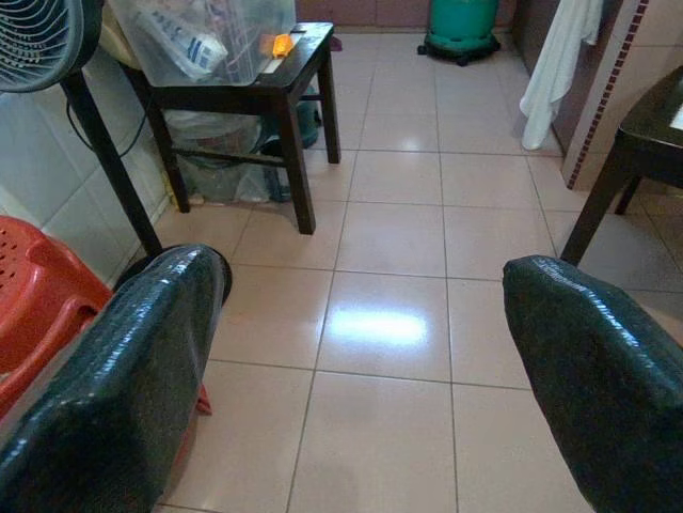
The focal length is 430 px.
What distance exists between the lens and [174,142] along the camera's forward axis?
1.104m

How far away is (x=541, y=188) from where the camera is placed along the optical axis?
122.5 centimetres

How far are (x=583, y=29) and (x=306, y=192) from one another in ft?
2.745

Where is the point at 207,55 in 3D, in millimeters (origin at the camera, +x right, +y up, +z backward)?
(-271, 389, -868)

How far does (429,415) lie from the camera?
0.812 m

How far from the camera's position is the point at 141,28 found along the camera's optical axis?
0.853 m

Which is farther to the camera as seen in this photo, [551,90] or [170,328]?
[551,90]

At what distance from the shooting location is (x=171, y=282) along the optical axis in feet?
0.248

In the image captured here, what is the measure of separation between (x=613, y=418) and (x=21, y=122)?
101.2 cm

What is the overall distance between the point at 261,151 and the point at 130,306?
1.190 metres

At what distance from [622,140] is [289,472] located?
31.61 inches

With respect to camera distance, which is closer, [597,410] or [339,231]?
[597,410]

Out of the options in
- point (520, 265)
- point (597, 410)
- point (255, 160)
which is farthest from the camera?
point (255, 160)

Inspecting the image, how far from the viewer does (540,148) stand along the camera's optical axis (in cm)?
136.3

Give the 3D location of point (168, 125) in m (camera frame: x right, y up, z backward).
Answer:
(-0.430, 0.304, -1.065)

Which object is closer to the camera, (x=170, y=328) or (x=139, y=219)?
(x=170, y=328)

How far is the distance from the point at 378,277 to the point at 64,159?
0.726 m

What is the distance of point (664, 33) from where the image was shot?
3.060 ft

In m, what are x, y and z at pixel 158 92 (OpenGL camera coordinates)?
(-0.408, 0.347, -0.959)

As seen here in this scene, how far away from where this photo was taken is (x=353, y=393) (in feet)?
2.792

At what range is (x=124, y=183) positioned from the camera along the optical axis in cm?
83.9

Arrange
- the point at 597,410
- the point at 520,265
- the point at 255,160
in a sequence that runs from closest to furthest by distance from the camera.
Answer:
1. the point at 597,410
2. the point at 520,265
3. the point at 255,160

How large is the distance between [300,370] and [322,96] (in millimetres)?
755
